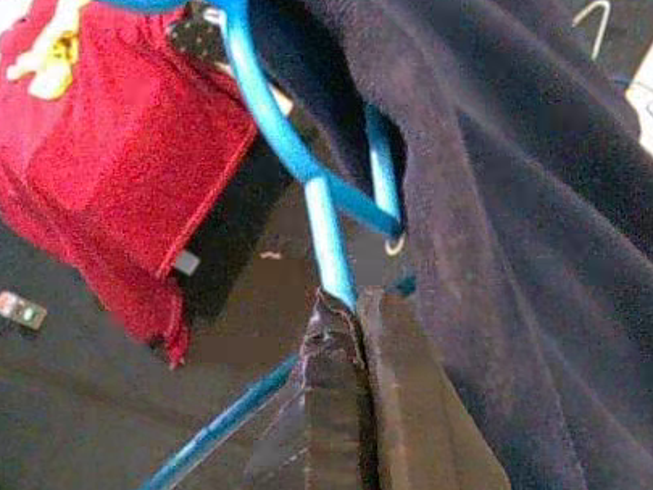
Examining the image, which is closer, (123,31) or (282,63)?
(282,63)

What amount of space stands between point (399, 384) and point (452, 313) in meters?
0.031

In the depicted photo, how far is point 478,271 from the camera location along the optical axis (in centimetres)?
10.9

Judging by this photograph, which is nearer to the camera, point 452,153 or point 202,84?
point 452,153

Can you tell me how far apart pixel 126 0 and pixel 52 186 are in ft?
3.725

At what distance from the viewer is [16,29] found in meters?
1.321

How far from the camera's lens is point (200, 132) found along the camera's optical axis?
1200 millimetres

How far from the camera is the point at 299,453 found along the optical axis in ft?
0.229

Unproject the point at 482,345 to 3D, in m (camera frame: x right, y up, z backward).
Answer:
(0.024, -0.016, -0.104)

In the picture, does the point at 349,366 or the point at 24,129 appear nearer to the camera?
the point at 349,366

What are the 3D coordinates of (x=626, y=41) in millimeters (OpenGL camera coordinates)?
(456, 311, -1034)

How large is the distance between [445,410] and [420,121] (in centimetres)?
6.1

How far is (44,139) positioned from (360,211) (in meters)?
1.191

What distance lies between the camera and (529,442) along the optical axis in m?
0.101

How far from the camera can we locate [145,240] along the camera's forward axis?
3.887ft

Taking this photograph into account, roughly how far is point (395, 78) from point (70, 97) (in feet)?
3.942

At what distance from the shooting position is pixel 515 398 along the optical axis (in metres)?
0.103

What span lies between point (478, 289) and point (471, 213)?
14 millimetres

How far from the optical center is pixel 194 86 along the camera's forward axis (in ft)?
3.843

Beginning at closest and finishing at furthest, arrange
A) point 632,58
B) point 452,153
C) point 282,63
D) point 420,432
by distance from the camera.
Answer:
point 420,432, point 452,153, point 282,63, point 632,58

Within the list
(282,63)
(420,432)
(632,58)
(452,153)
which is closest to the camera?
(420,432)

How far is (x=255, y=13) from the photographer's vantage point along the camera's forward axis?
15.0cm

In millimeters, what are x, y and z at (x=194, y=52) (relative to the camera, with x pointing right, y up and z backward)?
(-223, 322, -1092)
